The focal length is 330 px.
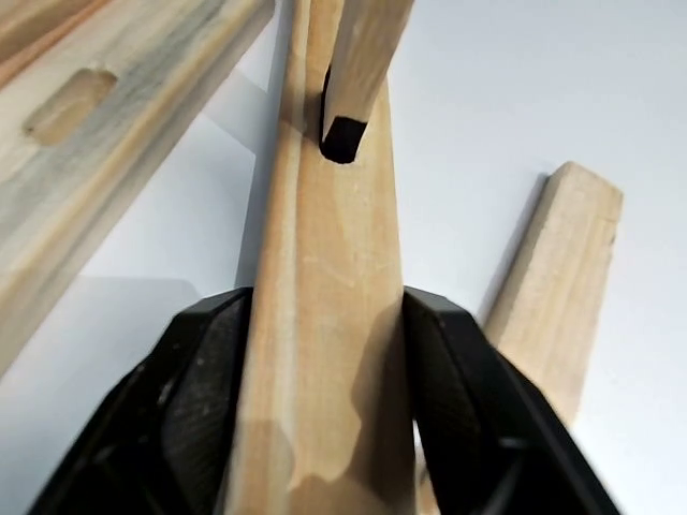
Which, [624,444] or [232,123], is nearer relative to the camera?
[624,444]

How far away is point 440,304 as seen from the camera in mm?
79

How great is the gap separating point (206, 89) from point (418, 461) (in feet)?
0.433

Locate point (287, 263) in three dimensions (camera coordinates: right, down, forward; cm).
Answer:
(-1.4, -0.4, 8.7)

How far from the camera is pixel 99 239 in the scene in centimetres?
9.0

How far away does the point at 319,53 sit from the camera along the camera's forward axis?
0.400ft

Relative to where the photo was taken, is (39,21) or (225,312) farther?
(39,21)

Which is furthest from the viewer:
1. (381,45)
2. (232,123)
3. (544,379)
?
(232,123)

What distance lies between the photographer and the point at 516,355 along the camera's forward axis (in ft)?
0.299

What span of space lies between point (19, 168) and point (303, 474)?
98 millimetres

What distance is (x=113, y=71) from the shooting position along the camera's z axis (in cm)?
9.6

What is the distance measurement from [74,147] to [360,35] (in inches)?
3.01

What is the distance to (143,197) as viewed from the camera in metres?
0.099

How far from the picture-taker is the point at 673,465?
0.091 m

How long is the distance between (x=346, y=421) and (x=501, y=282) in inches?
2.75

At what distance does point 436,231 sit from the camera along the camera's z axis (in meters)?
0.111

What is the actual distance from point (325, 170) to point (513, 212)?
0.072 meters

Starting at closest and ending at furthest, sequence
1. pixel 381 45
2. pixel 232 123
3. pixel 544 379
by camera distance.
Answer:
1. pixel 381 45
2. pixel 544 379
3. pixel 232 123

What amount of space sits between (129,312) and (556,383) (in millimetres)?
116

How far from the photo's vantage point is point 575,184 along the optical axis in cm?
12.1

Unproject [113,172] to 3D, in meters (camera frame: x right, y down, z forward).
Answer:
(-0.059, -0.028, 0.086)

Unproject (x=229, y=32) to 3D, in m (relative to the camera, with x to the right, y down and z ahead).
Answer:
(-0.038, -0.085, 0.114)
